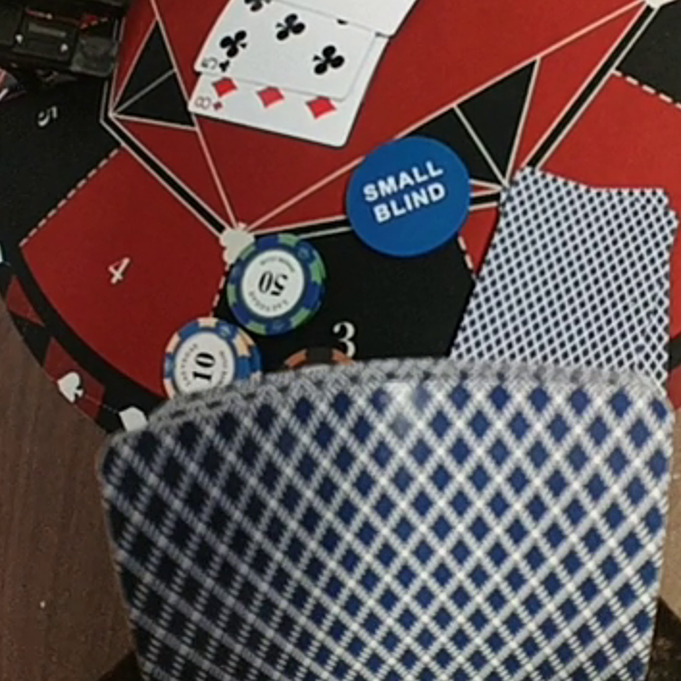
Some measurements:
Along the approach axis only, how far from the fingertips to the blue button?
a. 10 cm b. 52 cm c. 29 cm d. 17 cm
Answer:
d
